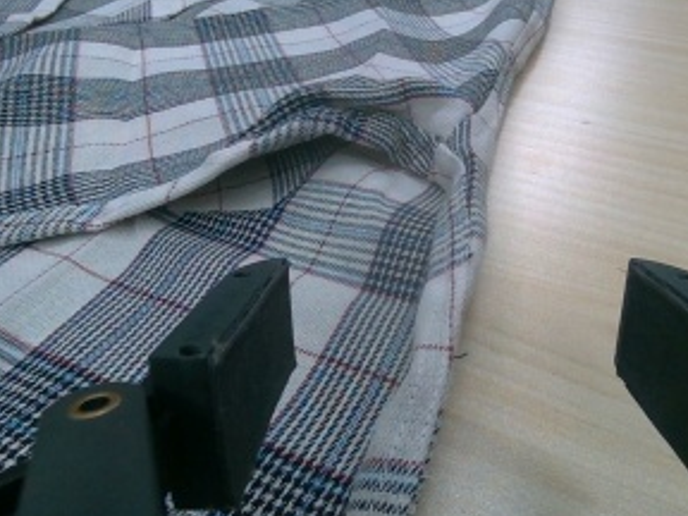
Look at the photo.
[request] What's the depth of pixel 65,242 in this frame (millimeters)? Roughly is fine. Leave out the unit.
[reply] 182
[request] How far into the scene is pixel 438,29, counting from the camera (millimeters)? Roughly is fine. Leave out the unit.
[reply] 287
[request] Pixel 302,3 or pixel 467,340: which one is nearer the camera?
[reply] pixel 467,340
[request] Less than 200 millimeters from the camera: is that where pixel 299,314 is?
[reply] yes
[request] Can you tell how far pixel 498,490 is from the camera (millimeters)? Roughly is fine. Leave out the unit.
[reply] 114
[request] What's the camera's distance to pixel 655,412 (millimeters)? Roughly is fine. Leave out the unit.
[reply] 80
